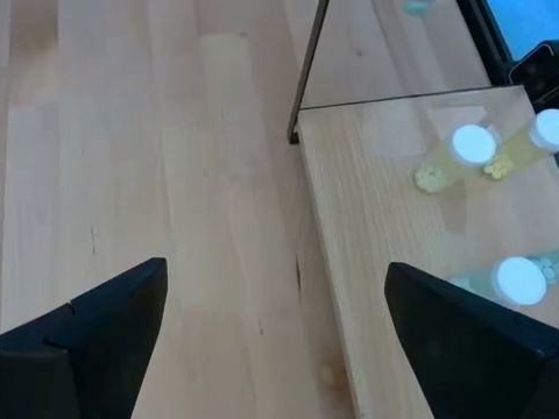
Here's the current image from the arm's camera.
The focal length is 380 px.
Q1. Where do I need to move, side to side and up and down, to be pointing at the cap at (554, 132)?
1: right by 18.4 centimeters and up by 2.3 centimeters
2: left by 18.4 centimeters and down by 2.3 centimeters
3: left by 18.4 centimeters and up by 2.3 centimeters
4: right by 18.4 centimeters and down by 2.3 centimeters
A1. 1

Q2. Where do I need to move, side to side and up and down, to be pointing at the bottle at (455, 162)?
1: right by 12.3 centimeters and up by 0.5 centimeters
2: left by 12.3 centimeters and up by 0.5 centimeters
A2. 1

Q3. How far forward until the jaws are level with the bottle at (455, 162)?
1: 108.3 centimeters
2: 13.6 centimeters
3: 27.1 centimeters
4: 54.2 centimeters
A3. 2

